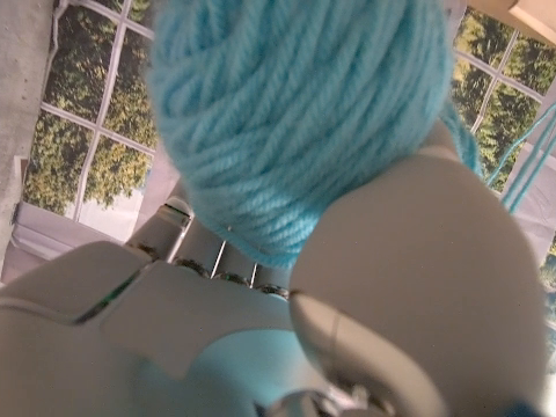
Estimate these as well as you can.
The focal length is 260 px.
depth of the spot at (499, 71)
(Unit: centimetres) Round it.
56 centimeters.
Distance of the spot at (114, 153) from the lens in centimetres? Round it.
53 centimeters.
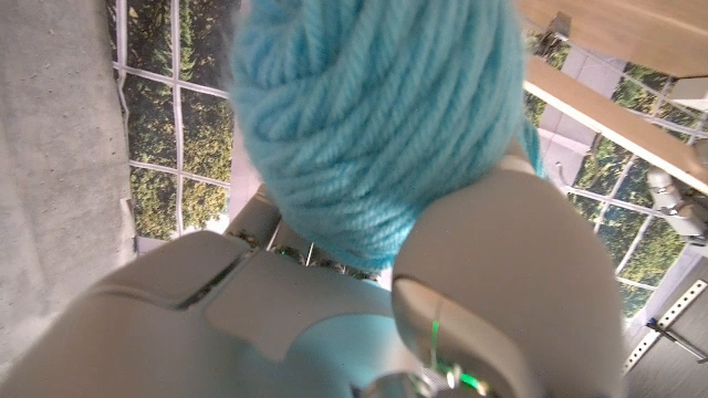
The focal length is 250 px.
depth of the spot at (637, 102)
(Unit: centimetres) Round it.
60 centimeters.
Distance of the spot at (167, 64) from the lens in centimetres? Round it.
54 centimeters.
